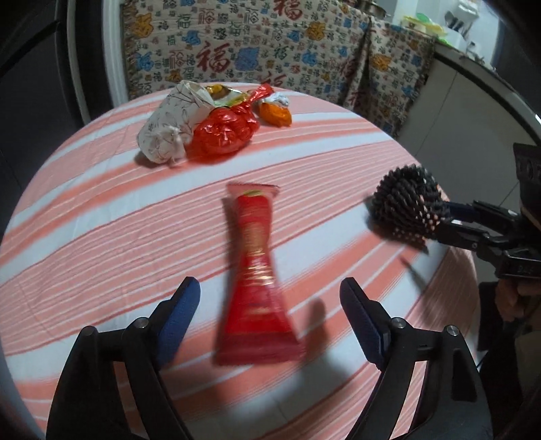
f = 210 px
What's nearer the camera in this picture, the point at 292,119 or the long red wrapper? -> The long red wrapper
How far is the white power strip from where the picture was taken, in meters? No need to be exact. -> Not in view
